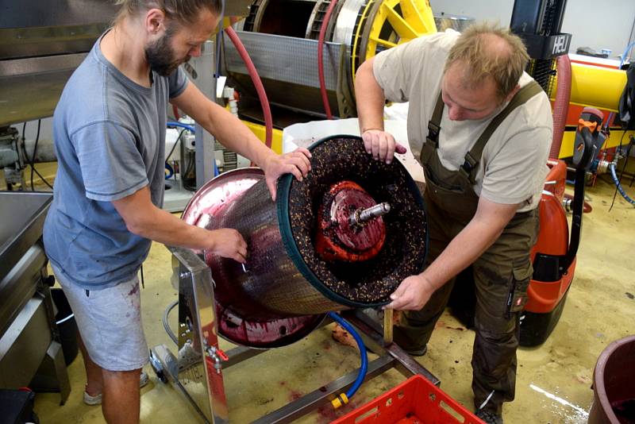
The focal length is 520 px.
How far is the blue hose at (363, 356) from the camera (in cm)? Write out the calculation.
Endpoints: (337, 313), (339, 408)
Real size ~ 32.5 cm
Size in pixels = sqrt((339 - 337)**2 + (408 - 313)**2) = 95 px
Distance = focal length * real size / size in pixels = 520 * 32.5 / 95 = 177.9 cm
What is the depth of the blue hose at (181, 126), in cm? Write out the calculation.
Endpoints: (166, 123), (195, 129)
Real size ~ 16.2 cm
Size in pixels = sqrt((195 - 166)**2 + (129 - 123)**2) = 30 px
Distance = focal length * real size / size in pixels = 520 * 16.2 / 30 = 280.8 cm
